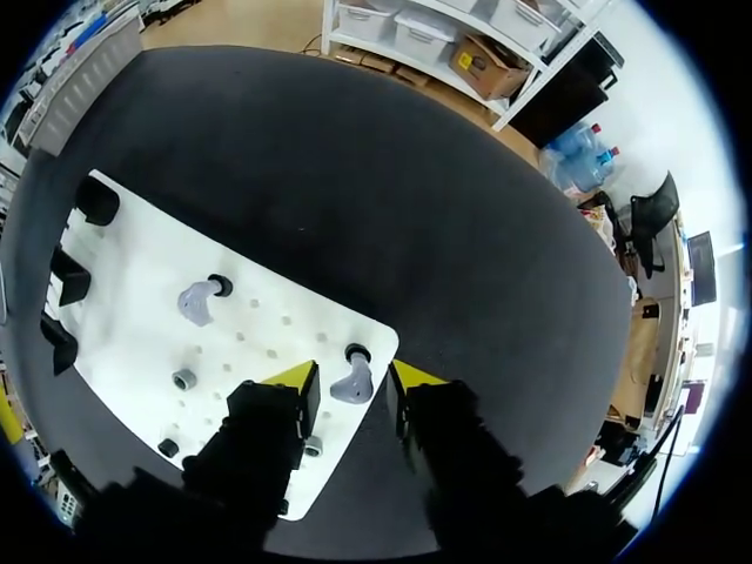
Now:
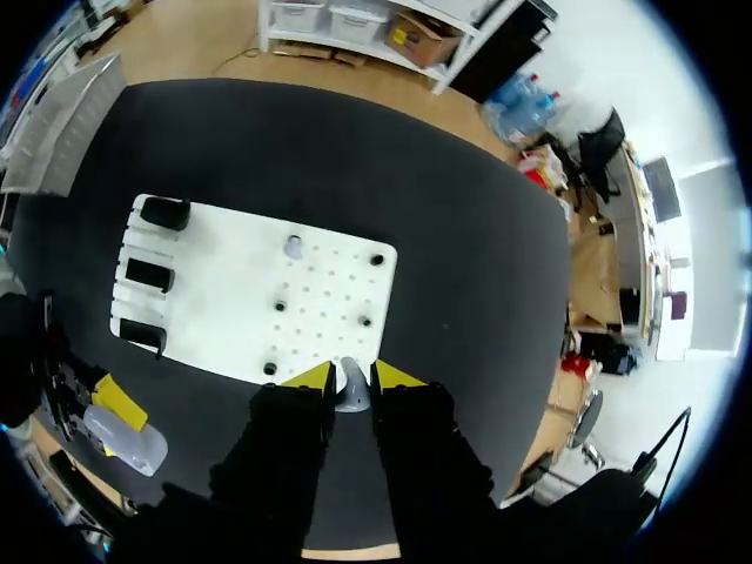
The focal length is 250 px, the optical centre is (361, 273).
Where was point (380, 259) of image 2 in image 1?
[361, 352]
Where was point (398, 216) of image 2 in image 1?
[422, 275]
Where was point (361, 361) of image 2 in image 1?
[298, 484]
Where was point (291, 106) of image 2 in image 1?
[296, 76]
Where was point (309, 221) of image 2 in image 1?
[260, 256]
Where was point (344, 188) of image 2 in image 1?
[336, 206]
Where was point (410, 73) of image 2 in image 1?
[472, 103]
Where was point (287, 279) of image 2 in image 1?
[202, 341]
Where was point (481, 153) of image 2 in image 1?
[559, 195]
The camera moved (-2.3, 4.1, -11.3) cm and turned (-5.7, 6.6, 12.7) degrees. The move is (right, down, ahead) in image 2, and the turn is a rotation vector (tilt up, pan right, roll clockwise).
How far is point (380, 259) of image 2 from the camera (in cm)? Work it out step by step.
In image 1: (361, 352)
Lens distortion: small
Without the rotation = (361, 352) rotated by (5.7, -6.6, -12.7) degrees = (347, 327)
Parallax in y = 327 - 259 = 68 px
Pixels from centre = 327 - 273 = 54 px
Depth = (focal length · move down - pixels from centre · move ahead) / parallax = (250 · 4.1 - 54 · (-11.3)) / 68 = (1025 - (-610.2)) / 68 = 1635.2 / 68 = 24.0 cm
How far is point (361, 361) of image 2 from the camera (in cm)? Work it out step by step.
In image 1: (298, 484)
Lens distortion: too large to triangulate
Estimated depth ≈ 23.1 cm
